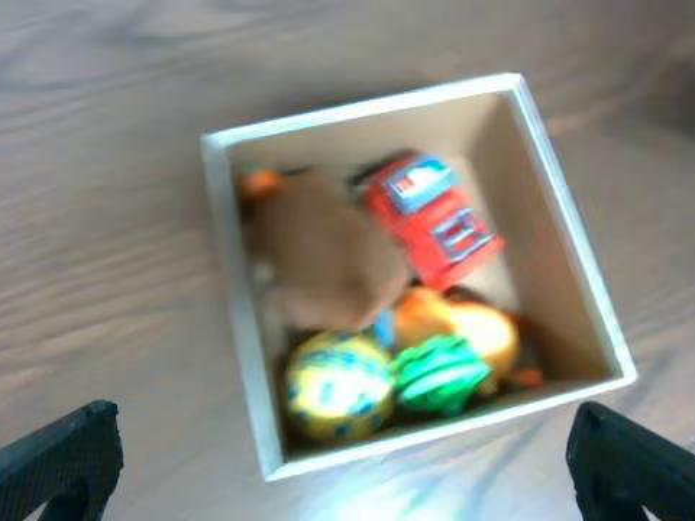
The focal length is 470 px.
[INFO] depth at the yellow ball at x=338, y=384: 25.1 centimeters
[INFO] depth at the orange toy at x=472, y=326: 28.8 centimeters
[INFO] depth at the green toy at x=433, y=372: 25.5 centimeters
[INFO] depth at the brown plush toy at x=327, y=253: 26.2 centimeters
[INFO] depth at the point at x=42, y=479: 7.1 centimeters
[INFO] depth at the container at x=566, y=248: 26.0 centimeters
